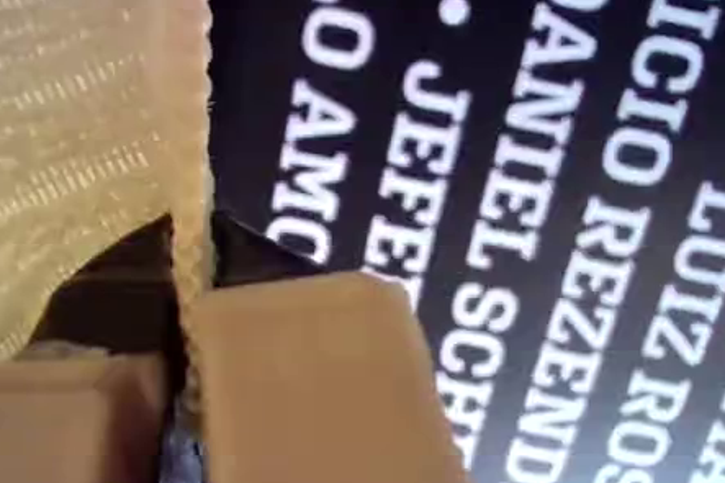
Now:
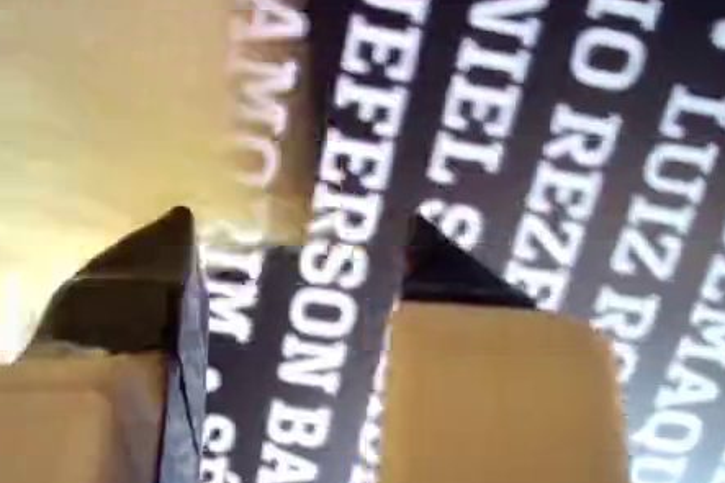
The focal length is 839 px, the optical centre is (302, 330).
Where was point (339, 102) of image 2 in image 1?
[384, 192]
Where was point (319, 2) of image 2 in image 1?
[368, 103]
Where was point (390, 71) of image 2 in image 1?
[432, 164]
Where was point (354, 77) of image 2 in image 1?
[398, 170]
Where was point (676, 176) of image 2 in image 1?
[704, 266]
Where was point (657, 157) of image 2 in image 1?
[685, 249]
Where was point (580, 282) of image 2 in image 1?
[612, 365]
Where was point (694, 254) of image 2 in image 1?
[723, 341]
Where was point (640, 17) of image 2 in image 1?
[666, 118]
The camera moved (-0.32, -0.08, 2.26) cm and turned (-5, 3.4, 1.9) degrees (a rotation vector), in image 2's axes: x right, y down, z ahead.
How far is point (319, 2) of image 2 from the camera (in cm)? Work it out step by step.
Same point in image 1: (368, 103)
Lens distortion: small
With the camera's turn undone = (368, 103) rotated by (5, -3.4, -1.9) degrees = (310, 22)
Parallax in y = 22 - 2 = 20 px
Pixels from centre = 22 - 330 = -308 px
Depth = (focal length · move down - pixels from centre · move ahead) / parallax = (839 · (-0.08) - (-308) · 2.26) / 20 = (-67.12 - (-696.08)) / 20 = 628.96 / 20 = 31.4 cm
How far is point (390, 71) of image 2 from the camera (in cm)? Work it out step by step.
Same point in image 1: (432, 164)
Lens distortion: small
With the camera's turn undone = (432, 164) rotated by (5, -3.4, -1.9) degrees = (377, 84)
Parallax in x = 377 - 390 = -13 px
Pixels from centre = 377 - 302 = 75 px
Depth = (focal length · move right - pixels from centre · move ahead) / parallax = (839 · (-0.32) - 75 · 2.26) / (-13) = (-268.48 - 169.5) / (-13) = -437.98 / (-13) = 33.7 cm
